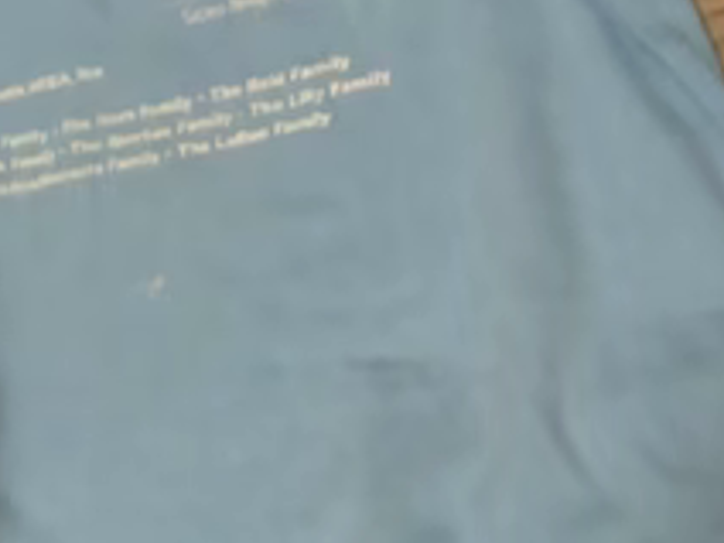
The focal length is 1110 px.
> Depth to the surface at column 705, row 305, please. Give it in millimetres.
It's 330 mm away.
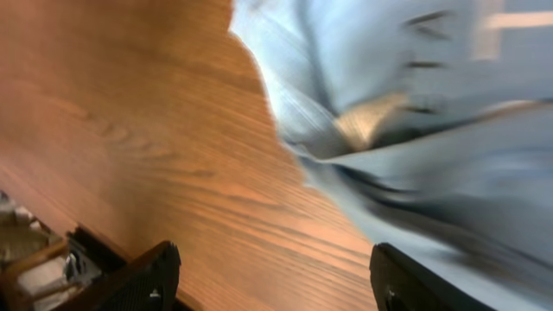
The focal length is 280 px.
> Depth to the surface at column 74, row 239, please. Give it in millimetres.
It's 401 mm away.
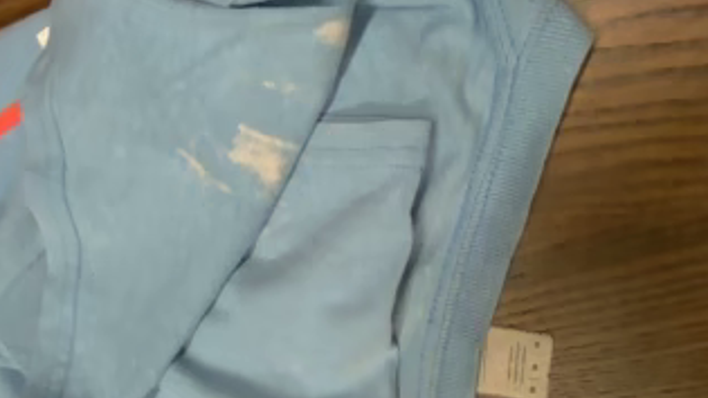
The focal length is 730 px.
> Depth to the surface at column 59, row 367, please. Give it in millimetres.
It's 289 mm away.
